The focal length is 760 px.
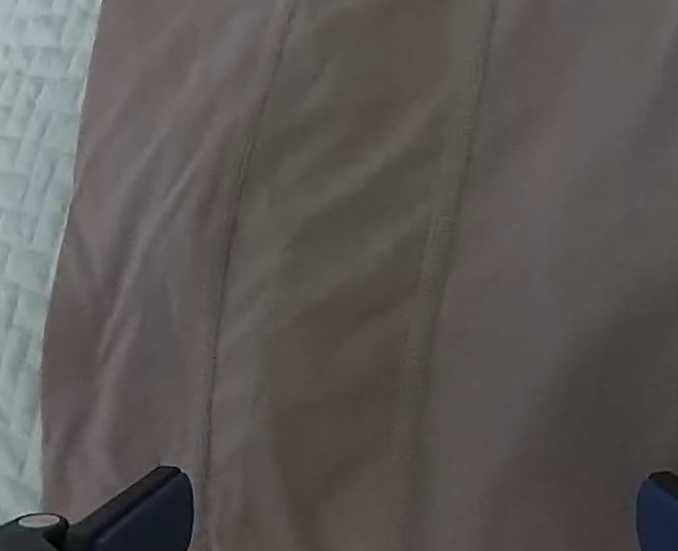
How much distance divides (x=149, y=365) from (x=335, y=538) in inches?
3.29

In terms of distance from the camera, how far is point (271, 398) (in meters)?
0.209

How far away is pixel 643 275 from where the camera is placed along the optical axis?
16.9cm

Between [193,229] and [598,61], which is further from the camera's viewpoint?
[193,229]

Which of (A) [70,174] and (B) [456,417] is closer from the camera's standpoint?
(B) [456,417]

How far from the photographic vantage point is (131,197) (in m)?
0.254

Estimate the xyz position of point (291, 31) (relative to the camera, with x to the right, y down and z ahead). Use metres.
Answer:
(-0.016, -0.077, 0.235)

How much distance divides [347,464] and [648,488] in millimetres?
90

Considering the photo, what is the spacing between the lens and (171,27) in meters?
0.264

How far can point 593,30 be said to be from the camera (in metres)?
0.189

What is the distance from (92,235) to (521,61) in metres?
0.157

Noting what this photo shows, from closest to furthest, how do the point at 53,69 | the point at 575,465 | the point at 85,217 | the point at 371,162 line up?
the point at 575,465
the point at 371,162
the point at 85,217
the point at 53,69

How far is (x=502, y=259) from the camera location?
7.35 inches

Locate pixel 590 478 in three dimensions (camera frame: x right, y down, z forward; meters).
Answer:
(0.057, 0.047, 0.166)

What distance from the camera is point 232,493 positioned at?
8.32 inches

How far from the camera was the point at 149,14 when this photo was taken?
272 millimetres

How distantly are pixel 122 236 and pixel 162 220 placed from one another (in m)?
0.021

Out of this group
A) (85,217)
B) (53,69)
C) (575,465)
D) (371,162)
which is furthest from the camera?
(53,69)

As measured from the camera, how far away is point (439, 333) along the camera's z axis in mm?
190

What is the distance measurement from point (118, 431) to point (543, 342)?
0.142 metres

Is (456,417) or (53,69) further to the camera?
(53,69)

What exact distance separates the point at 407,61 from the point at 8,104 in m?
0.215

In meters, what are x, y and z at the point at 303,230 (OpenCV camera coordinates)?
(-0.010, -0.013, 0.215)
